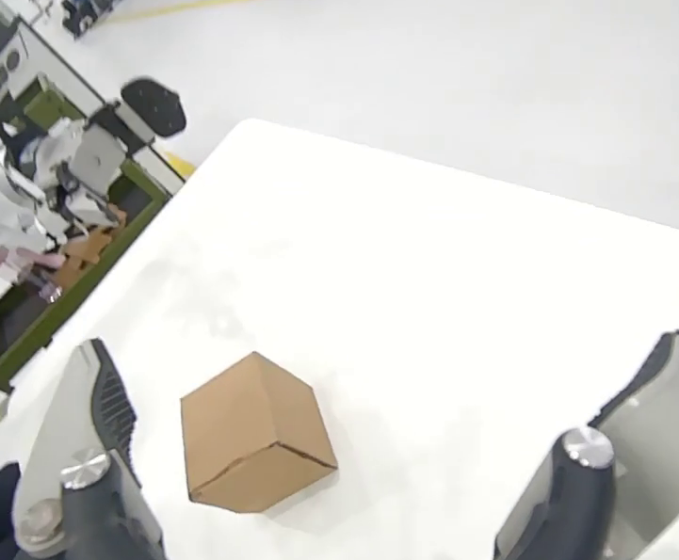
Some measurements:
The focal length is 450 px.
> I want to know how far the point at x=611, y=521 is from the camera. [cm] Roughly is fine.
About 6 cm.
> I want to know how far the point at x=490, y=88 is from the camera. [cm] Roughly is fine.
About 149 cm.
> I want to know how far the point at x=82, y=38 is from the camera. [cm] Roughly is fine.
About 458 cm.
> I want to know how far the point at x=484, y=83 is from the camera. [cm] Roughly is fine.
About 152 cm.
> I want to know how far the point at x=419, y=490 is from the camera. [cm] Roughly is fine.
About 30 cm.
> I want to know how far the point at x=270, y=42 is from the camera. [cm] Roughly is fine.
About 269 cm.
